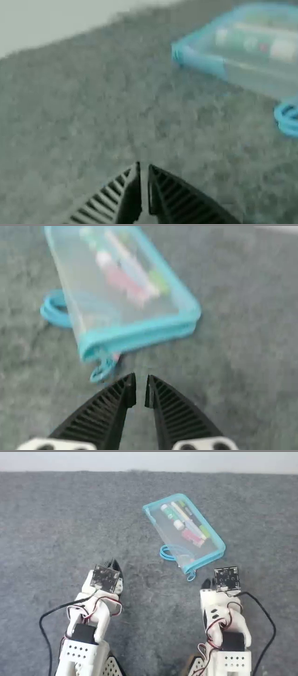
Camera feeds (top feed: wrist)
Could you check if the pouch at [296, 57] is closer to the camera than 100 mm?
No.
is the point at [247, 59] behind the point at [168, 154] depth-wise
Yes.
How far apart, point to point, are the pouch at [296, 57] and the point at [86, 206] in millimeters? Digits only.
282
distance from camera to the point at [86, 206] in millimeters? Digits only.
97
